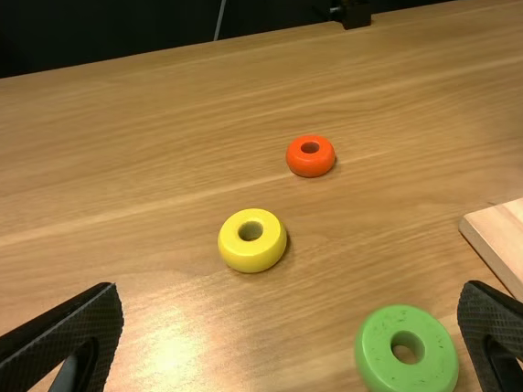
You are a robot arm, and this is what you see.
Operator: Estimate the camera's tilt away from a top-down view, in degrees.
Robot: 46
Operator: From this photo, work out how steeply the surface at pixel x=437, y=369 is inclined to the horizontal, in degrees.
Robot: 1
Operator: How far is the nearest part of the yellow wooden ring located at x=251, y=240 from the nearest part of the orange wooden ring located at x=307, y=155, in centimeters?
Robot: 6.1
